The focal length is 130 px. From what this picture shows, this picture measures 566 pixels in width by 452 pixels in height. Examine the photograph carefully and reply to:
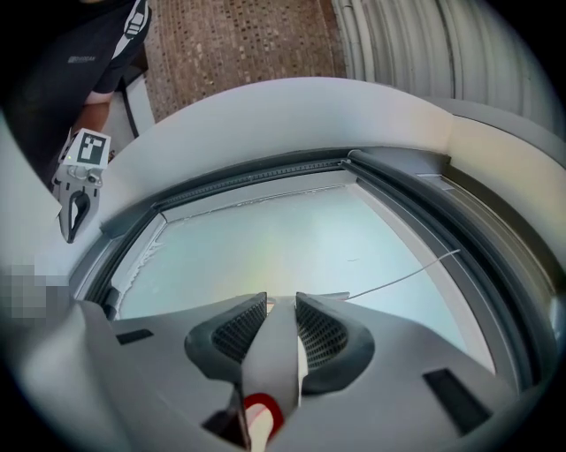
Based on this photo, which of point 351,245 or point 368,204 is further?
point 368,204

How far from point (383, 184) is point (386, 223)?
3.65 inches

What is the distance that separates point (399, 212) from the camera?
0.833 ft

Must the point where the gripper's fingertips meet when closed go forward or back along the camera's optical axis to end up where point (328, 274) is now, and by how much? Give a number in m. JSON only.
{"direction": "forward", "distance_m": 0.100}

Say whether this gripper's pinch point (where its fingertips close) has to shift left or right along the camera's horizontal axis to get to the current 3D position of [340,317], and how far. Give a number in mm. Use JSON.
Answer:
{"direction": "right", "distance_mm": 39}

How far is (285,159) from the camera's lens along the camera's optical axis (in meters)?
0.408

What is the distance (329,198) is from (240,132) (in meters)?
0.363

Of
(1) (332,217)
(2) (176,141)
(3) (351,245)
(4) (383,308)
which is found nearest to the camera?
(4) (383,308)

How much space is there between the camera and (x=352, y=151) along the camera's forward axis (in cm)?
38.5

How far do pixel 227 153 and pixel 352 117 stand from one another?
465mm

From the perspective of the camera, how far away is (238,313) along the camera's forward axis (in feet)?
0.233

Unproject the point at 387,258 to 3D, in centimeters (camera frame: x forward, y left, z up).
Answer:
(20.3, -19.1, -5.7)

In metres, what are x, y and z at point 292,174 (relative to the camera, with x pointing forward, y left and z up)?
(0.401, -0.030, 0.166)

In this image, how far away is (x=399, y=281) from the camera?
0.167 m

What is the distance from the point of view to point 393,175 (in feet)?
0.770

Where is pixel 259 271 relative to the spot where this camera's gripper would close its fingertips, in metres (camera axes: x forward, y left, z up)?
(0.126, 0.035, -0.028)

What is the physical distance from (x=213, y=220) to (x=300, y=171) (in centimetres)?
31.6

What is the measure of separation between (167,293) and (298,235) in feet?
1.027

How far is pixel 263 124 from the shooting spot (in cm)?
37.2

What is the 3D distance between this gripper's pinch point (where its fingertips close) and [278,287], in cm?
10.7

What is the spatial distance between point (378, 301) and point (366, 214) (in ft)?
0.705

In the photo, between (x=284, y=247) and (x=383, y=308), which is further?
(x=284, y=247)

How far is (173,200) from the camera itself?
40.9 centimetres

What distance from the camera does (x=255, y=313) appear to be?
8.9 centimetres

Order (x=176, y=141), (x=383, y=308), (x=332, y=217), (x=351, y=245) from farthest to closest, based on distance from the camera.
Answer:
(x=176, y=141)
(x=332, y=217)
(x=351, y=245)
(x=383, y=308)

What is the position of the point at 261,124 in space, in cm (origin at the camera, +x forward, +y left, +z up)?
(37.0, 7.1, 34.0)
